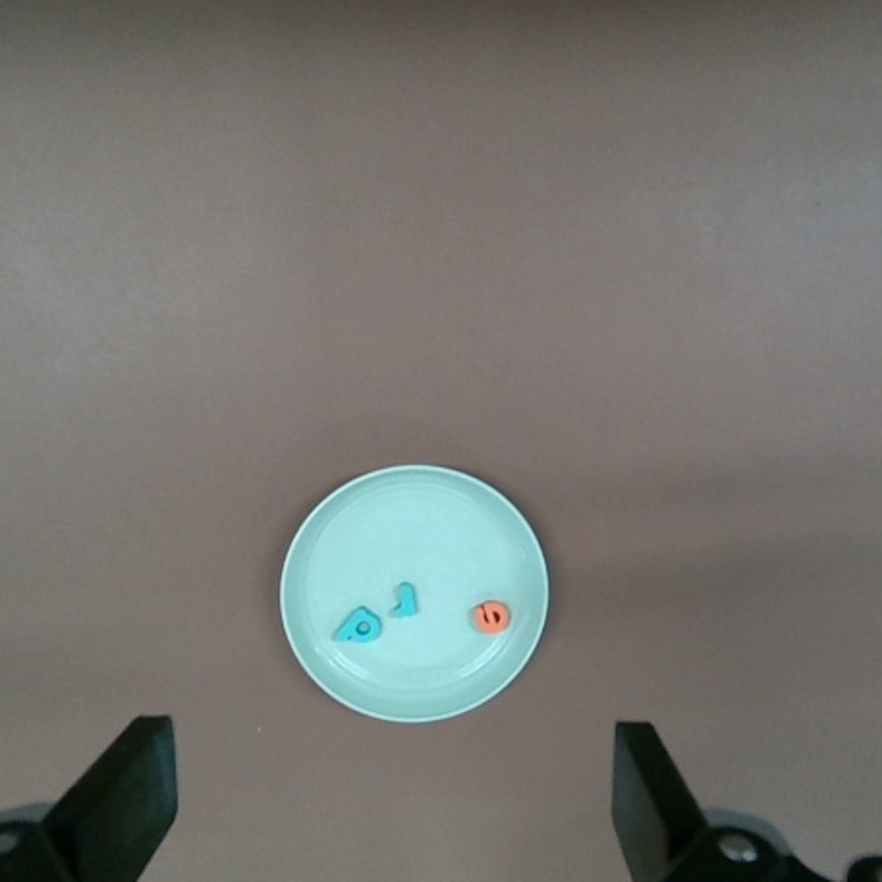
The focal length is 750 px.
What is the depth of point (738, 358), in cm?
56.4
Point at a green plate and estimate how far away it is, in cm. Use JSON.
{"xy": [408, 525], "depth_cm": 56.6}
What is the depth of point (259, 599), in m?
0.57
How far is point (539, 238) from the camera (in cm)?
54.2
